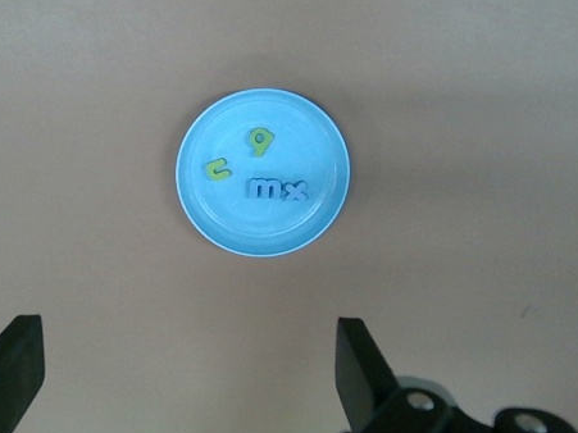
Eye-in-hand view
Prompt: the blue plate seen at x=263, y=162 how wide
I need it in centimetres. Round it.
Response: 20

